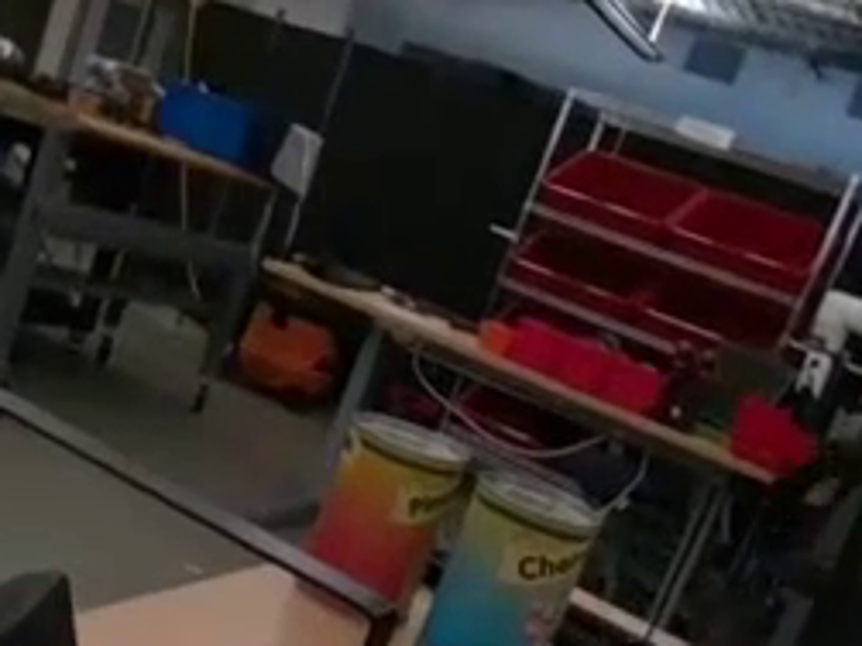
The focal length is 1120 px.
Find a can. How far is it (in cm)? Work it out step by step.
Location: (530, 524)
Edges: (450, 560), (565, 606)
Span in pixels = sqrt((565 - 450)^2 + (606 - 560)^2) = 124 px
Real span ≈ 6.4 cm
Depth = focal length * real span / span in pixels = 1120 * 6.4 / 124 = 57.8 cm
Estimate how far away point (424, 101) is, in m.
4.15
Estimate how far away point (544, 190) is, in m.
4.03
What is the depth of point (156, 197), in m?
4.14
